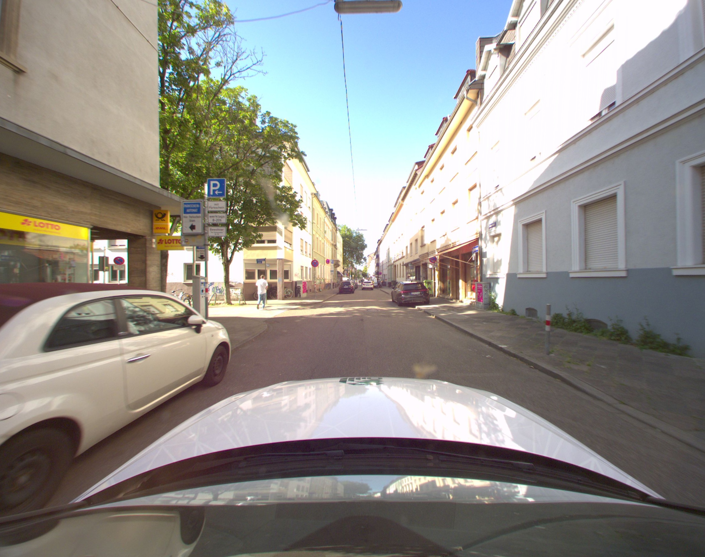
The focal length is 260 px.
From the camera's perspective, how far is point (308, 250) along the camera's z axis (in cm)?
2898

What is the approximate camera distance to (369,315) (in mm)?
11057

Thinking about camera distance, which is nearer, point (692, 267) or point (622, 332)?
point (692, 267)

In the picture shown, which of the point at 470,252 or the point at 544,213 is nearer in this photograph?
the point at 544,213

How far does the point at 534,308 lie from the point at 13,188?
13.0 metres

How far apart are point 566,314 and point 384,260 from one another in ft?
193

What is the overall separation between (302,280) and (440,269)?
1158cm

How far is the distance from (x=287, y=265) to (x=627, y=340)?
2065cm

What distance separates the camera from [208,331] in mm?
3726

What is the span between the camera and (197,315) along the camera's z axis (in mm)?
3414

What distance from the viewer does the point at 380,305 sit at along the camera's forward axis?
15.8m

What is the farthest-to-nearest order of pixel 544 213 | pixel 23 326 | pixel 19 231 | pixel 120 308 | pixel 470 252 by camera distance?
pixel 470 252 → pixel 544 213 → pixel 19 231 → pixel 120 308 → pixel 23 326

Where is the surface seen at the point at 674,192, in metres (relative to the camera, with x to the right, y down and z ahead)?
(5.86, -1.54, 4.88)

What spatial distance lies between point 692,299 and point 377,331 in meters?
6.19

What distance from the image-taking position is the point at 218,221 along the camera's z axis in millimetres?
5913

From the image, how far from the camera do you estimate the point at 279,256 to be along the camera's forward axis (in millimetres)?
19643

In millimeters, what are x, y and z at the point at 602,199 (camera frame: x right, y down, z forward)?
(6116, -1901, 6579)

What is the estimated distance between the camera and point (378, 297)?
2222cm

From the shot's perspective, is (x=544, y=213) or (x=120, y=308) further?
(x=544, y=213)

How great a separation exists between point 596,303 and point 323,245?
36.2 m

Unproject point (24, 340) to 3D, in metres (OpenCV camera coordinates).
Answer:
(-2.27, 0.43, 1.80)

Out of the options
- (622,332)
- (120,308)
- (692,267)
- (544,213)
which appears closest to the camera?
(120,308)

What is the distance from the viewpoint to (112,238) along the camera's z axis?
7595 millimetres
